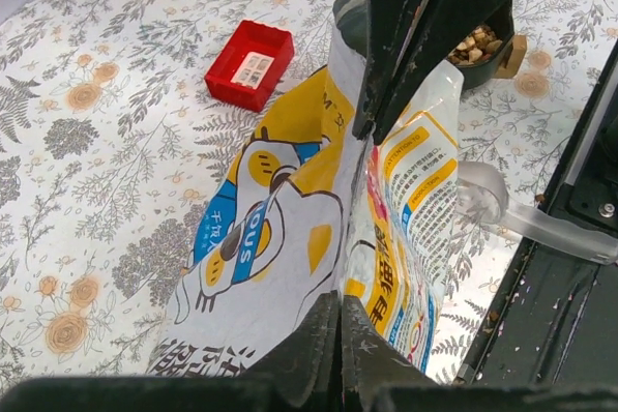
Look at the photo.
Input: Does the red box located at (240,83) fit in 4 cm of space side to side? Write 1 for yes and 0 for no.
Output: 0
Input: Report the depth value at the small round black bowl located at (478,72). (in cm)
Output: 48.1 cm
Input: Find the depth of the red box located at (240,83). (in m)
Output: 0.528 m
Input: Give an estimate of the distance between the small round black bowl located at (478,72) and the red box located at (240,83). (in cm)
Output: 27.3 cm
